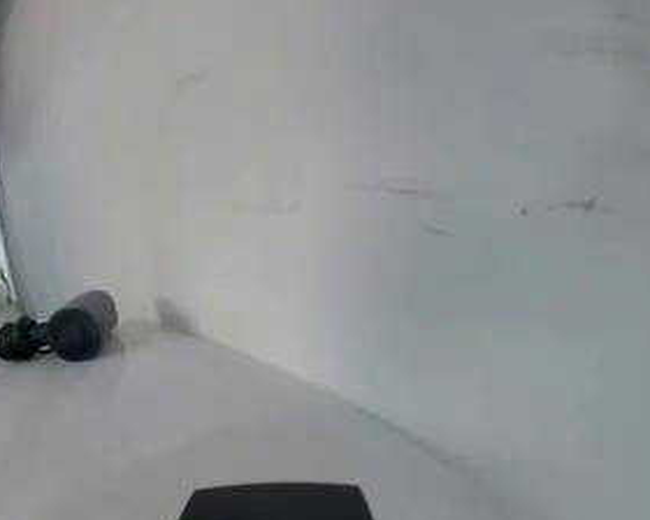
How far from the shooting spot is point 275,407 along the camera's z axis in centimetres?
28.1

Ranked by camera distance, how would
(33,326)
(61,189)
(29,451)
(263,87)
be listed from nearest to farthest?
(29,451) < (263,87) < (33,326) < (61,189)

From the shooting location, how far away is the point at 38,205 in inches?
45.33

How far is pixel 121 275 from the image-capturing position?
0.621 m

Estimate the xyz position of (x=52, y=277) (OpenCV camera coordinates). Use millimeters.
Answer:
(-1071, -2, 1179)

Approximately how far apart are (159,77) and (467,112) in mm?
393

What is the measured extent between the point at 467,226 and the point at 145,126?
0.451 meters

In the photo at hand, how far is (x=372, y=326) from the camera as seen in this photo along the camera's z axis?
10.91 inches

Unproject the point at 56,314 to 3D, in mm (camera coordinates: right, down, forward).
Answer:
(-320, 45, 351)

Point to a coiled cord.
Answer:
[19,340]

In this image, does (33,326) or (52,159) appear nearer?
(33,326)

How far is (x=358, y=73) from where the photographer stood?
0.263m

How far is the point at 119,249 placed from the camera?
23.87 inches

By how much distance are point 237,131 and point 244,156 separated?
28mm

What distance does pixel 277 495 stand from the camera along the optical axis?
10.0 centimetres

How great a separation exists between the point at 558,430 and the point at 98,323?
466 mm

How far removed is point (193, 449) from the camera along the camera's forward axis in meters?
0.221

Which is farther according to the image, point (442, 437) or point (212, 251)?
point (212, 251)
